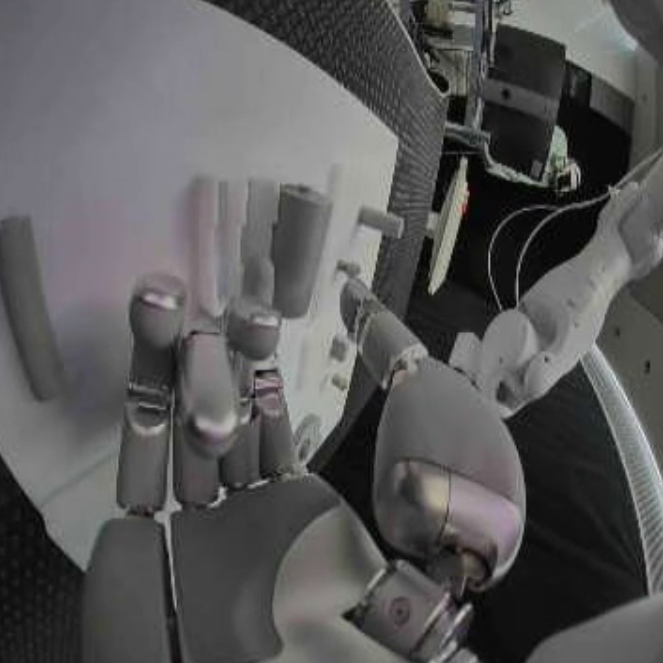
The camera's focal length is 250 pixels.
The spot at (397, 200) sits 346 mm from the camera.
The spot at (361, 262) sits 277 mm from the camera.
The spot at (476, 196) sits 1949 mm from the camera.
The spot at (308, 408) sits 288 mm from the camera.
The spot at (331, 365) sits 303 mm from the camera.
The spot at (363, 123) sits 195 mm from the camera.
